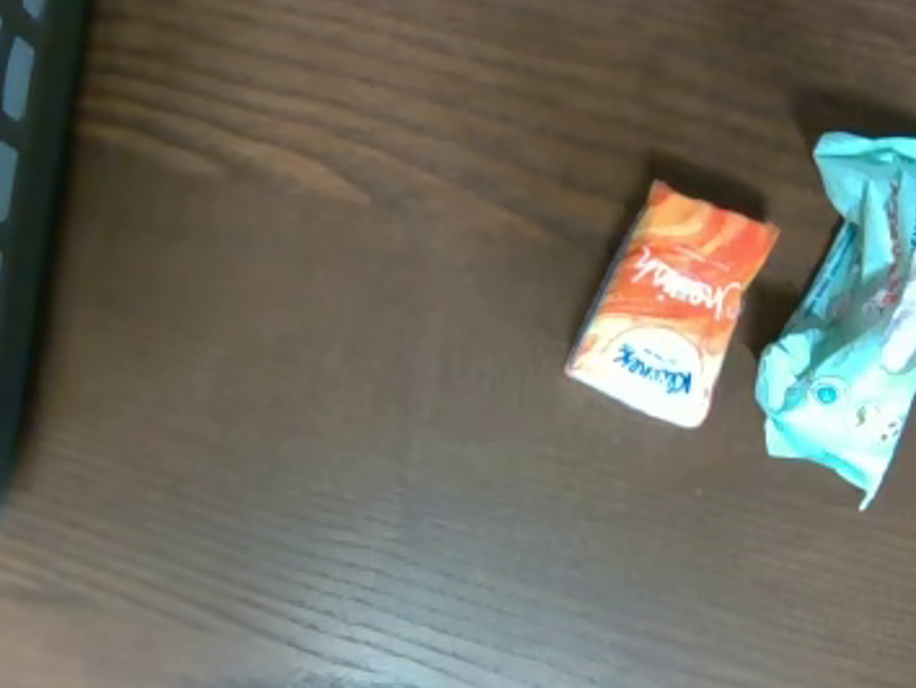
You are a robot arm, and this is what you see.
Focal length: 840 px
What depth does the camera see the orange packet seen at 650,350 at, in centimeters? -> Maybe 28.6 centimeters.
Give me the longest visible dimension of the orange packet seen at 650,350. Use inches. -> Looks like 2.9 inches.
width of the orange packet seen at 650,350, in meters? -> Roughly 0.046 meters.
